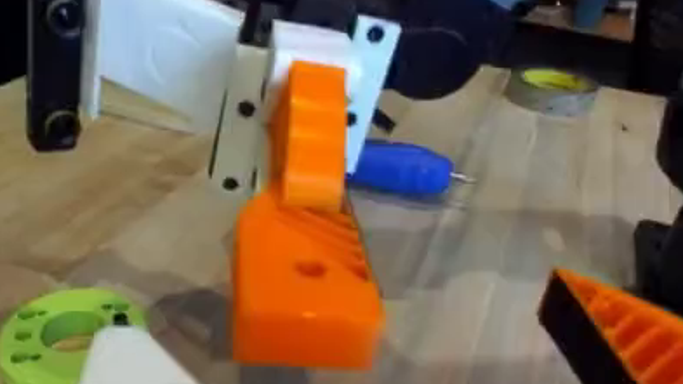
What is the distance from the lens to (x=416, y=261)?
504 mm

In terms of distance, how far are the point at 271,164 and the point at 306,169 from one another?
3.3 centimetres

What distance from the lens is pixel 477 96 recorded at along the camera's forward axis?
85.4 centimetres

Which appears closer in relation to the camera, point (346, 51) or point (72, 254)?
point (346, 51)

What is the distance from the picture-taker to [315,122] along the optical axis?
208 mm

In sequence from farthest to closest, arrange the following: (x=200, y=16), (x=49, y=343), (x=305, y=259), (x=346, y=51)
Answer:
(x=49, y=343)
(x=200, y=16)
(x=346, y=51)
(x=305, y=259)

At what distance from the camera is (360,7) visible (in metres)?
0.282

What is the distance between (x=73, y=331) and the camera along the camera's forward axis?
0.376 m

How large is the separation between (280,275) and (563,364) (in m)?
0.308

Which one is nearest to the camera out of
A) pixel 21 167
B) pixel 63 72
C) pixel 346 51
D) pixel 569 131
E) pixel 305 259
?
pixel 305 259

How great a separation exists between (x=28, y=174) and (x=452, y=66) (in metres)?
0.391

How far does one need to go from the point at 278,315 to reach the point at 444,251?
377 millimetres

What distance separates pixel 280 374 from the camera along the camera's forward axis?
37.9 centimetres

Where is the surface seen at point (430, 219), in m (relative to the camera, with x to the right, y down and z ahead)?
(0.075, 0.025, 0.564)

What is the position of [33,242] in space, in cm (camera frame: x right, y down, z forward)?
(-23.8, 3.8, 46.5)

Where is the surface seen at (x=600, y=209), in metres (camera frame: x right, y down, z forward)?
(0.233, 0.017, 0.614)

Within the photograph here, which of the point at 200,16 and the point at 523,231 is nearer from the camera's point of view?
the point at 200,16

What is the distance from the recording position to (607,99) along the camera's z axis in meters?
0.886

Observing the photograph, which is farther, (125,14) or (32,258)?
(32,258)

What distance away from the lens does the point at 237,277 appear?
0.173m

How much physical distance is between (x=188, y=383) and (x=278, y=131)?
11.3cm

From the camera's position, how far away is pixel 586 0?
6.764 feet

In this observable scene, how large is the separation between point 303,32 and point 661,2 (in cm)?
150.3
